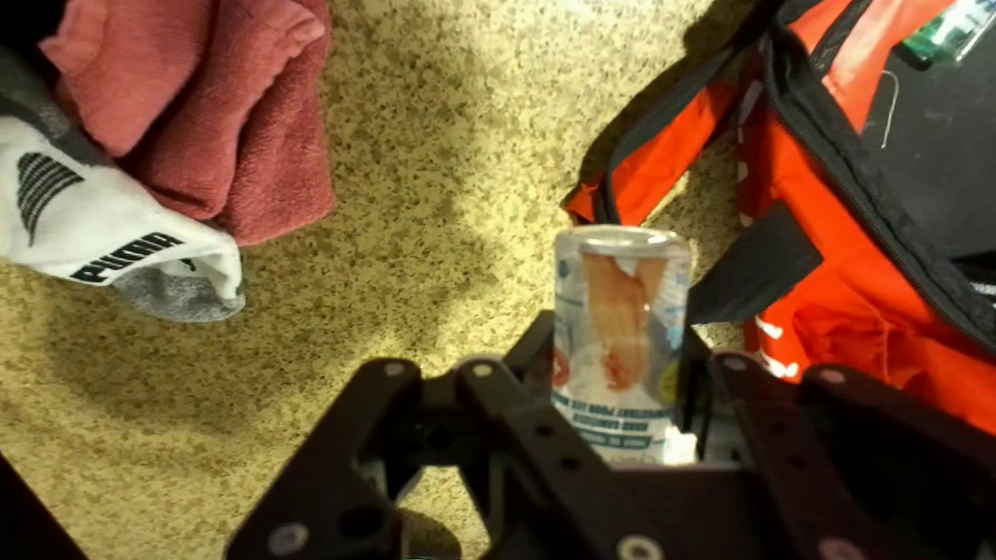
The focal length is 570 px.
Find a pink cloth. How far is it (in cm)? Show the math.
Location: (188, 84)
Endpoints: (82, 122), (322, 122)
Span in the image = 322 - 82 = 240 px
Physical span ≈ 10.4 cm
Distance = focal length · physical span / span in the image = 570 · 10.4 / 240 = 24.7 cm
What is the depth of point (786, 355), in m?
0.330
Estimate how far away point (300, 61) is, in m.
0.270
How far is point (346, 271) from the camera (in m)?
0.347
